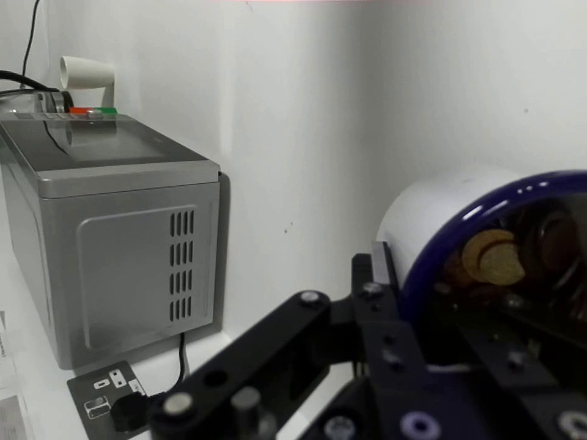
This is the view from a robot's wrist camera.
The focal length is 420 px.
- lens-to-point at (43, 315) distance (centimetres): 64
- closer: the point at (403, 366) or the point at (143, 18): point at (403, 366)
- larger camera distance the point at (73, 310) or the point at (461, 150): point at (73, 310)
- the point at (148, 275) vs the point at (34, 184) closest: point at (34, 184)
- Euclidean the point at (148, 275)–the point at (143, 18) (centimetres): 52
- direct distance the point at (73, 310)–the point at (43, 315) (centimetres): 10
